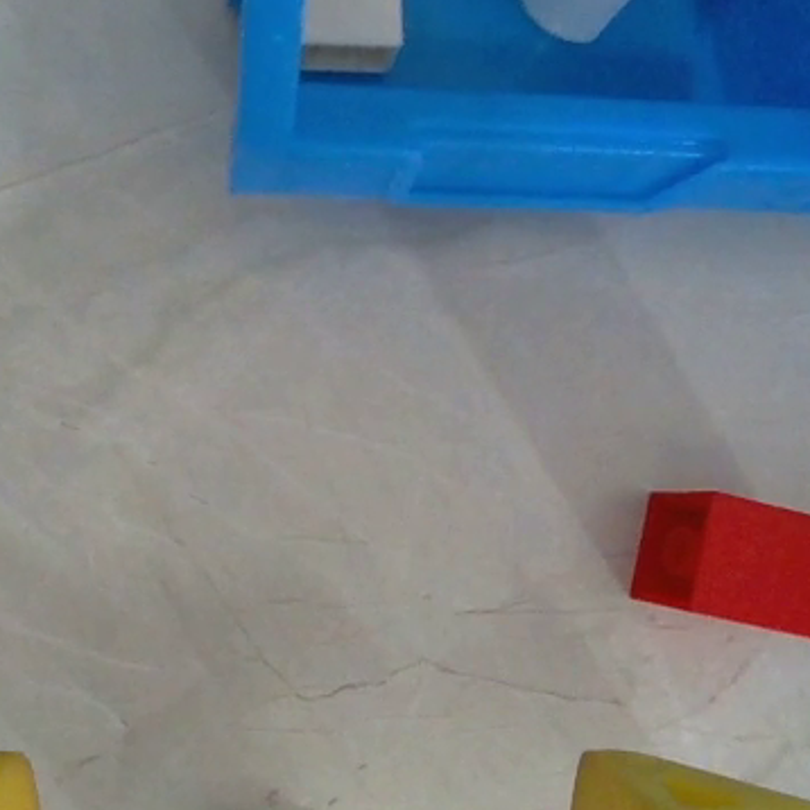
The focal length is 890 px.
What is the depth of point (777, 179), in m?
0.211
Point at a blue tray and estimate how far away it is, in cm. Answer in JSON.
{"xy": [799, 64], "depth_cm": 21.9}
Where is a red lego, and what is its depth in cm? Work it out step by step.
Pixel: (720, 553)
Endpoints: (727, 619), (754, 500)
Apparent size = √((754 - 727)² + (619 - 500)²) = 122 px
Real size ≈ 3.1 cm
Distance from the camera = focal length × real size / apparent size = 890 × 3.1 / 122 = 22.6 cm
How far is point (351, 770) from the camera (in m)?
0.242
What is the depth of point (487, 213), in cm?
25.3
